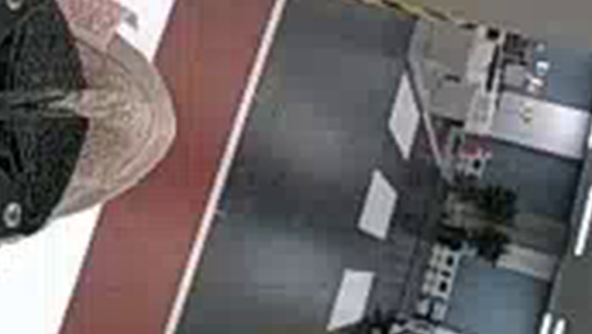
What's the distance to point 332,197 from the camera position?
It's roughly 544.8 centimeters from the lens.
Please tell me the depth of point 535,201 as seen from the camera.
Close to 1449.1 centimeters.
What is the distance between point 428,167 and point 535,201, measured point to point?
About 495.4 centimeters.
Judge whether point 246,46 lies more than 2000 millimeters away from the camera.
yes
